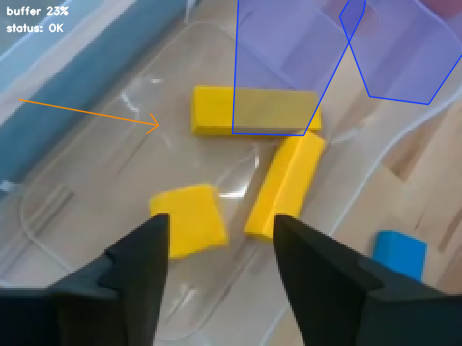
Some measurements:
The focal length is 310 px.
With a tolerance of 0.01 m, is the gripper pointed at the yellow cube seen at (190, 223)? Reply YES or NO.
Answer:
NO
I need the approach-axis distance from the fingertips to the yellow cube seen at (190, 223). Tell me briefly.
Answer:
Approximately 0.03 m.
